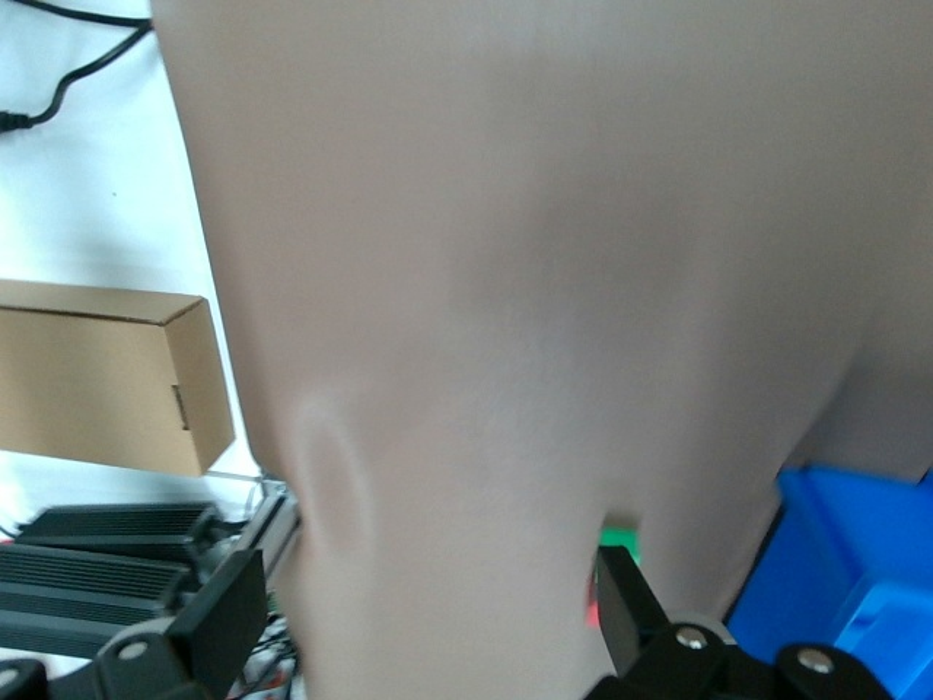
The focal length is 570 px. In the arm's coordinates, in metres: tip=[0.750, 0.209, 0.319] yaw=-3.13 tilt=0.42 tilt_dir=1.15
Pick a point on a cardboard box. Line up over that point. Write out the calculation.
Cardboard box: at (111, 375)
Spot straight below the gripper: (525, 238)
Gap right in the picture: about -0.341 m
Gap up in the picture: about -0.112 m
Picture right, in the arm's axes = (cos(yaw), sin(yaw)) = (cos(-3.13), sin(-3.13)) = (-1.000, -0.012)
Picture up, in the arm's axes = (-sin(yaw), cos(yaw)) = (0.012, -1.000)
Move = gap right * picture right + gap up * picture up = -0.341 * (-1.000, -0.012) + (-0.112) * (0.012, -1.000) = (0.340, 0.116) m
New position = tip + move = (0.750, 0.209) + (0.340, 0.116) = (1.090, 0.325) m
Length of the move = sqrt(0.340^2 + 0.116^2) = 0.359 m
Lined up before the move (within 0.02 m)? 0.359 >= 0.02, so no
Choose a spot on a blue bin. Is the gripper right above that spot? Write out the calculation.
Blue bin: at (840, 579)
Spot straight below the gripper: (525, 238)
Gap right in the picture: about 0.249 m
Gap up in the picture: about -0.211 m
Picture right, in the arm's axes = (cos(yaw), sin(yaw)) = (cos(-3.13), sin(-3.13)) = (-1.000, -0.012)
Picture up, in the arm's axes = (-sin(yaw), cos(yaw)) = (0.012, -1.000)
Move = gap right * picture right + gap up * picture up = 0.249 * (-1.000, -0.012) + (-0.211) * (0.012, -1.000) = (-0.252, 0.208) m
New position = tip + move = (0.750, 0.209) + (-0.252, 0.208) = (0.498, 0.417) m
Length of the move = sqrt((-0.252)^2 + 0.208^2) = 0.327 m
Lined up (within 0.02 m)? 0.327 >= 0.02, so no
